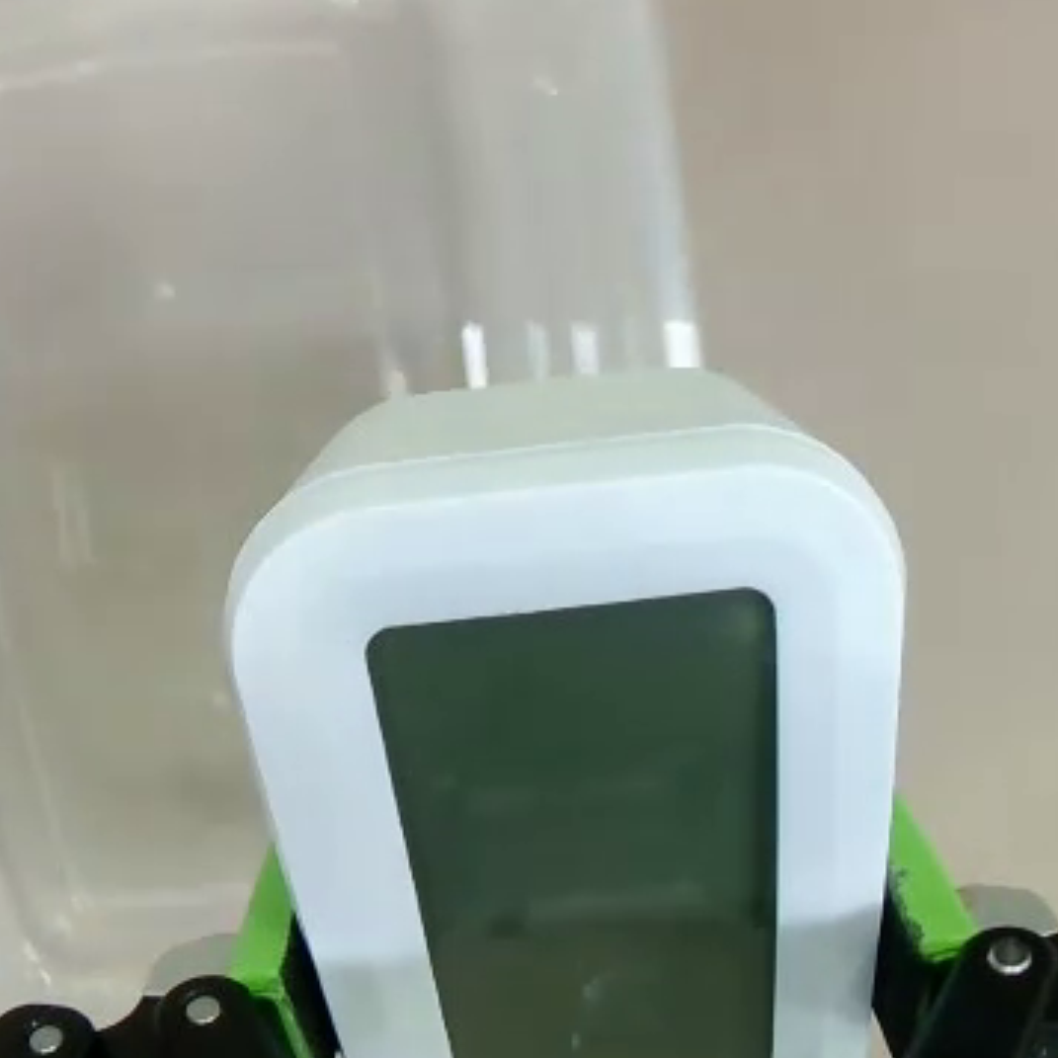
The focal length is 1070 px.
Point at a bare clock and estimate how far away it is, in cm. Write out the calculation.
Location: (579, 774)
Edge pixels: (268, 795), (890, 772)
Apparent size = √((890 - 268)² + (795 - 772)²) = 622 px
True size ≈ 6.6 cm
Distance from the camera = focal length · true size / apparent size = 1070 · 6.6 / 622 = 11.4 cm
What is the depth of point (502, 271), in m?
0.29
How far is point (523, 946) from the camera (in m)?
0.11
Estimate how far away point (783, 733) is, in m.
0.11
